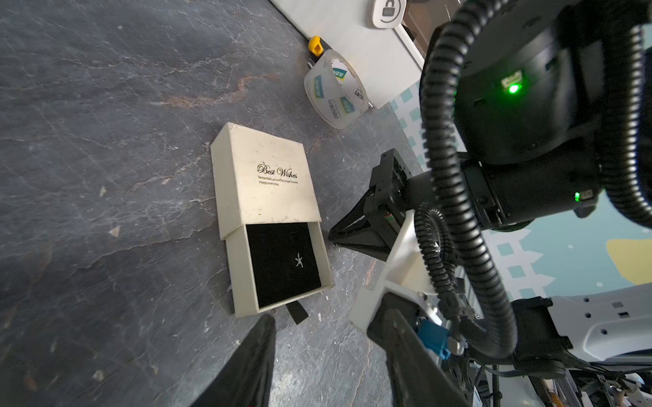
Depth check: is the tape roll closer to or farther from the camera than the box at 268,211 is? Answer closer or farther. Return JSON.
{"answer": "farther"}
Judging by the picture, is the gripper right of the box at 268,211 or left of it? Return JSON.
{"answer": "right"}
In the image, should the tape roll move up or down to reach the box at 268,211? Return JSON.
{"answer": "down"}
